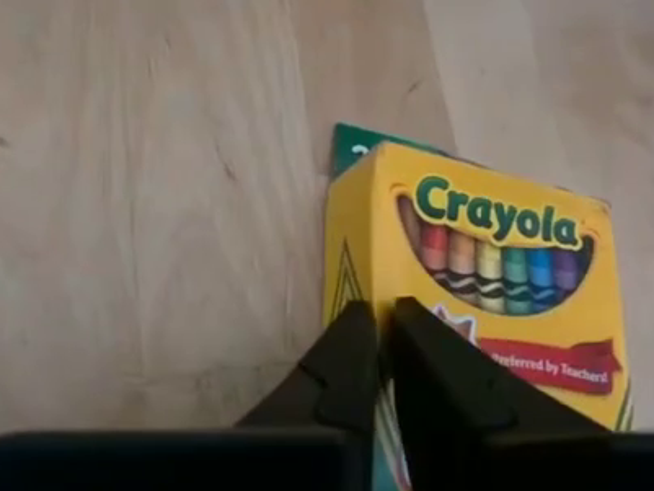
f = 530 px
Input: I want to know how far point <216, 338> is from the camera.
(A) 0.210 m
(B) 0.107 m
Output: B
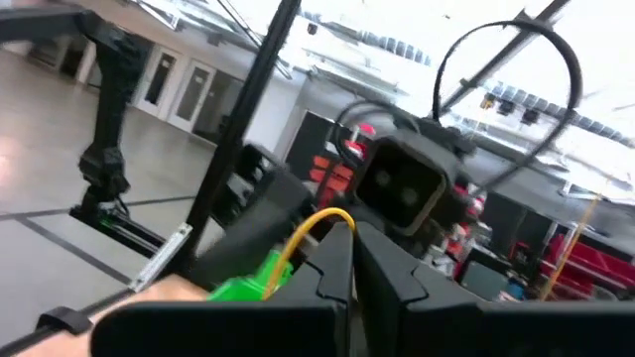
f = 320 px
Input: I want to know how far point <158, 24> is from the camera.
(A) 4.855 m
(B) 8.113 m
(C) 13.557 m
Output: A
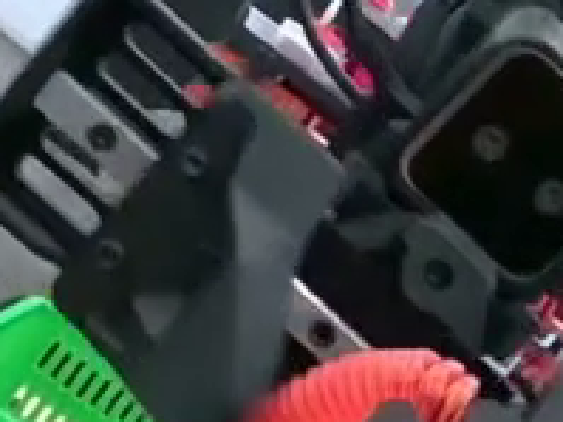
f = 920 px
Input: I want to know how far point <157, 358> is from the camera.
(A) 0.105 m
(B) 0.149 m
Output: B
